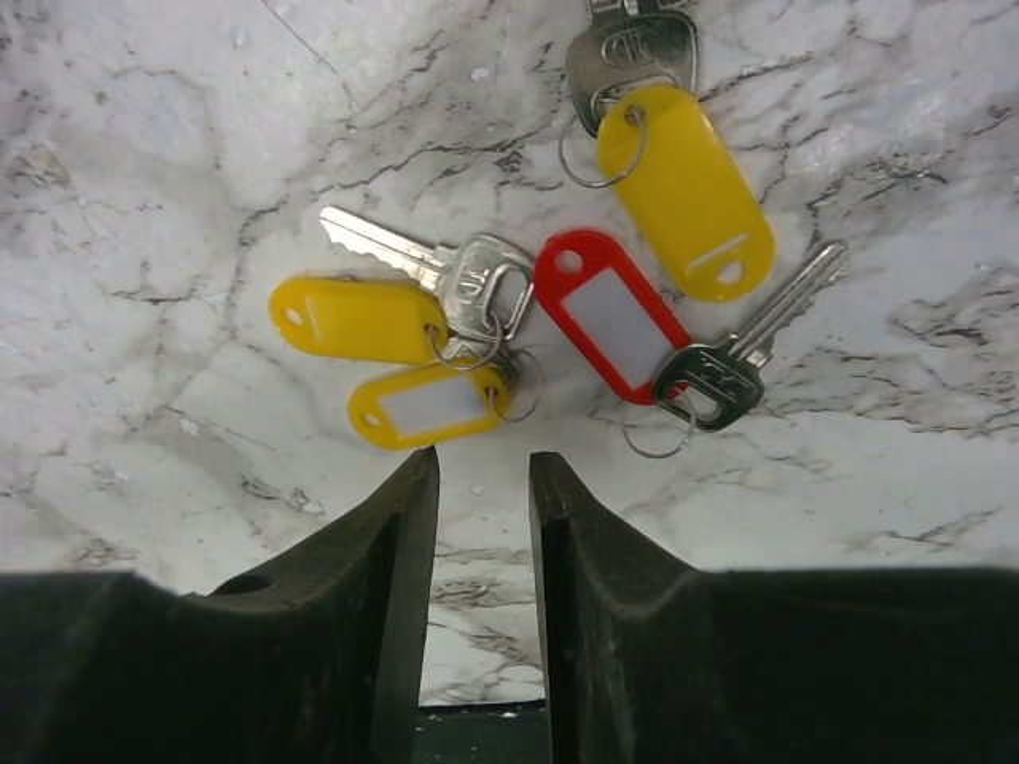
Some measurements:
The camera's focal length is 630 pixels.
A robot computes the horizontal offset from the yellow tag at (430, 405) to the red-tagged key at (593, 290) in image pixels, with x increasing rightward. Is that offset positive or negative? positive
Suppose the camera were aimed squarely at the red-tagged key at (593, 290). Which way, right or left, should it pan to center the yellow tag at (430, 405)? left
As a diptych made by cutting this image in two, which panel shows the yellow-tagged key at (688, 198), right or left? right
